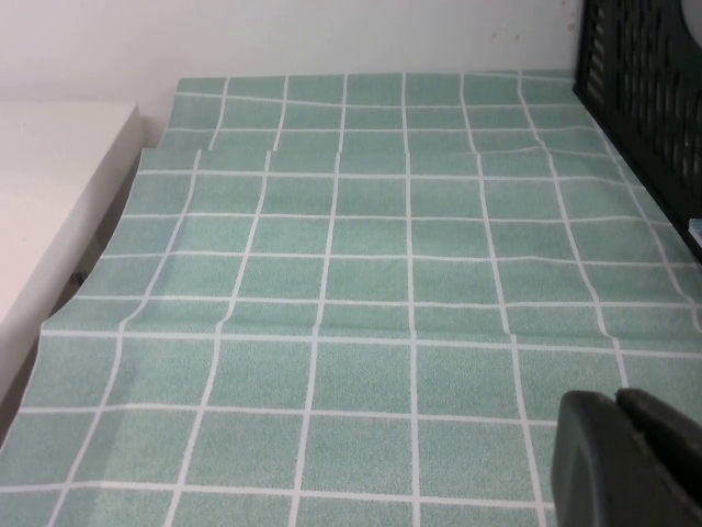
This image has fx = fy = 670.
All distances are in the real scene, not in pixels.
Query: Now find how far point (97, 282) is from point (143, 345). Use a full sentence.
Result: The distance from point (143, 345) to point (97, 282) is 6.4 cm.
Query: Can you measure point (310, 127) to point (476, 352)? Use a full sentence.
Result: Going straight from point (310, 127) to point (476, 352) covers 25.5 cm.
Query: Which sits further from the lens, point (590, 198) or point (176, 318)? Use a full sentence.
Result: Between point (176, 318) and point (590, 198), the object deeper in the scene is point (590, 198).
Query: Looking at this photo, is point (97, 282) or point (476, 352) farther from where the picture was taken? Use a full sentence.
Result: Looking at point (97, 282) and point (476, 352), the one further back is point (97, 282).
